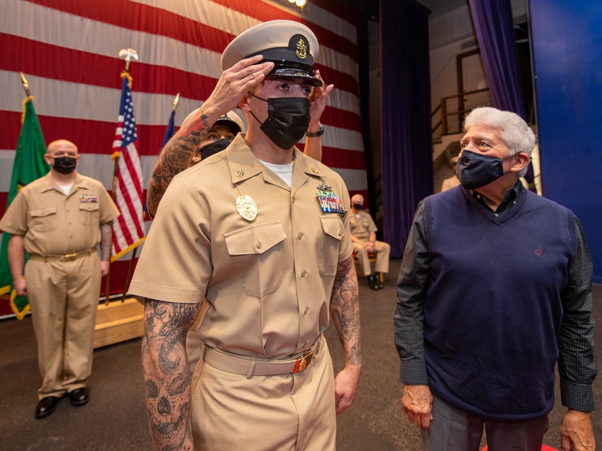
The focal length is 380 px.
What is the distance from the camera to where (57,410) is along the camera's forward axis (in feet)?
7.80

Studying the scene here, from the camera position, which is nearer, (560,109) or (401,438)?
(401,438)

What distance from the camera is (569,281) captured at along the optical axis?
1096 mm

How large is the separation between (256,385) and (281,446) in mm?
161

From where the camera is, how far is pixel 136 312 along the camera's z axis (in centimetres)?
376

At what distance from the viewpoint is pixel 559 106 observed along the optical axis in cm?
456

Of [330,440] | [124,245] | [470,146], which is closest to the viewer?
[330,440]

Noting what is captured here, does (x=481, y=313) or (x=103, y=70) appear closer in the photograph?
(x=481, y=313)

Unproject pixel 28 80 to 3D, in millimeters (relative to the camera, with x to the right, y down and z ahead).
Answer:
(-2926, -1564, 4148)

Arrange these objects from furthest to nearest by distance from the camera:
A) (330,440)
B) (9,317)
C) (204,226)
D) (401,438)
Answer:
(9,317)
(401,438)
(330,440)
(204,226)

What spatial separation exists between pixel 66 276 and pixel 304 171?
2181 mm

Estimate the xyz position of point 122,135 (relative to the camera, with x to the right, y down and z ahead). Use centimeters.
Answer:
(-160, -81, 342)

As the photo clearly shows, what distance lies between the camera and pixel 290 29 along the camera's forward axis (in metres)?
0.94

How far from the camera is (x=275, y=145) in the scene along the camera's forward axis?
97 centimetres

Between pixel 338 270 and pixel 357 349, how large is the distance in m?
0.24

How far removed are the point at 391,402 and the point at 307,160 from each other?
70.7 inches

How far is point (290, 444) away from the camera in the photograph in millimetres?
905

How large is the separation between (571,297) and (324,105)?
950 mm

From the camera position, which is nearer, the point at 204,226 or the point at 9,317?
the point at 204,226

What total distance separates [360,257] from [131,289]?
14.9 ft

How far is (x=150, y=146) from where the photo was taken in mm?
4952

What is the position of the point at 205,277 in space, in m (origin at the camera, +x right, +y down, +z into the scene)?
(-0.21, 0.12, 0.85)

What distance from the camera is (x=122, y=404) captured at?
7.90ft
